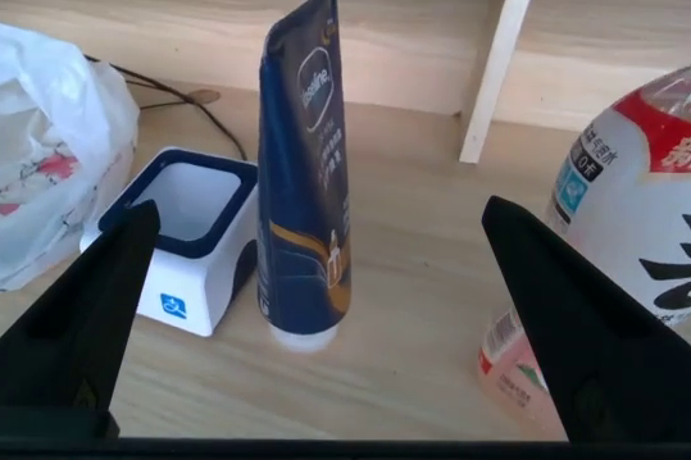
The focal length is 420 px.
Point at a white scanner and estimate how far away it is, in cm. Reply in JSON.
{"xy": [185, 236], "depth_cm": 26.5}
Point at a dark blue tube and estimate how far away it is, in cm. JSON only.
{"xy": [300, 178], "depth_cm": 16.6}
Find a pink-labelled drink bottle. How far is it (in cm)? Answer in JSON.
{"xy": [640, 255], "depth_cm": 14.0}
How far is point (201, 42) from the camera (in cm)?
54.9
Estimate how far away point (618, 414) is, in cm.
7.2
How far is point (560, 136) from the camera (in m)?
0.448
